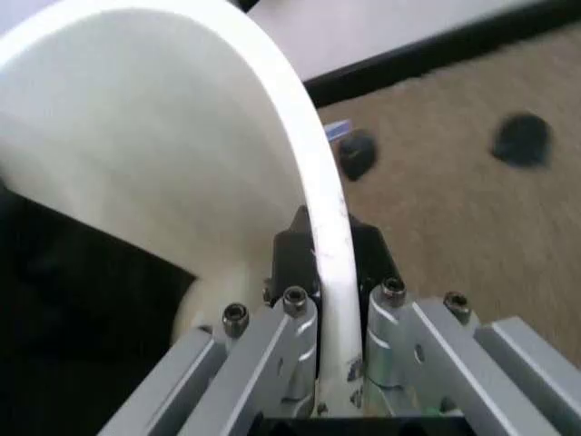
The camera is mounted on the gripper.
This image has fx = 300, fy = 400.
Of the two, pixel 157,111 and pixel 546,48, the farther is pixel 546,48.
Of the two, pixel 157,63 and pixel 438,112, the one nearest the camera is pixel 157,63.
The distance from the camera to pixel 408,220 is 41.7 cm.
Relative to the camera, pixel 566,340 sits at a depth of 31.4 cm.
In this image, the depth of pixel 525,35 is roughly 40.2 cm.
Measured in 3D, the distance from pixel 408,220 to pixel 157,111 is 35.1 cm.
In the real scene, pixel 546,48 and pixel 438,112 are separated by 14.4 cm, point to point.
